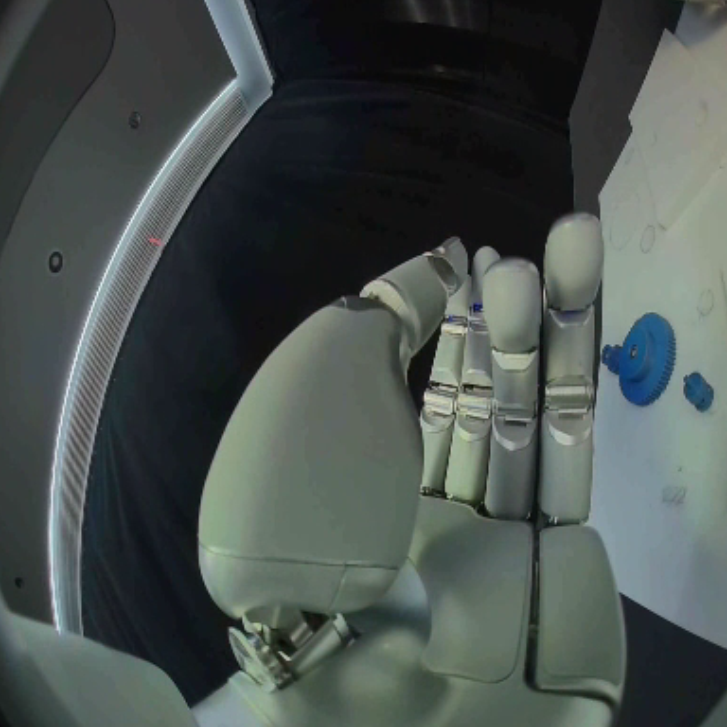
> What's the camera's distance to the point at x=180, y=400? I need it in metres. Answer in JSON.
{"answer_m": 0.894}
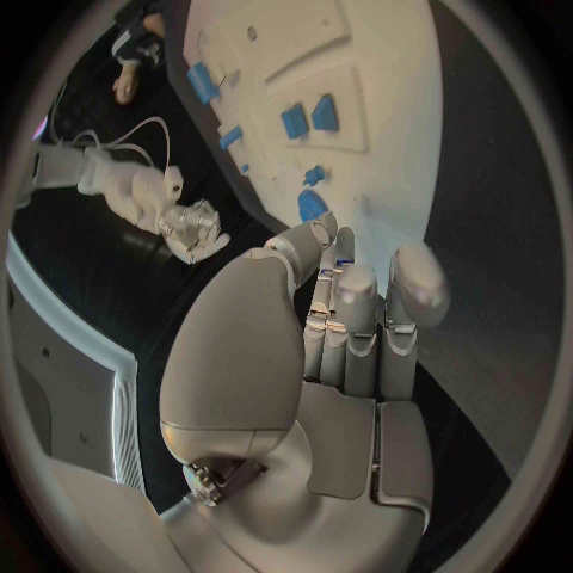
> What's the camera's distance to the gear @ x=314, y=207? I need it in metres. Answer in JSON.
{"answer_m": 0.198}
